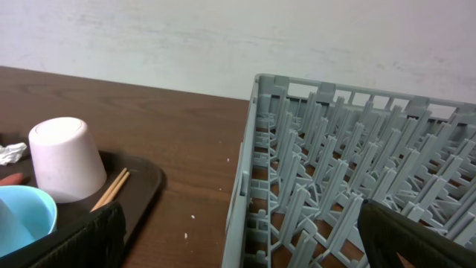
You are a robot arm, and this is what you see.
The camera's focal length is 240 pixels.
what is distance of the white cup at 70,172 to the camera
Measure in cm. No need to be exact. Digits only. Answer: 27
Let me know the length of the white cup at 70,172. Measure in cm. No need to be exact. Digits only. Answer: 10
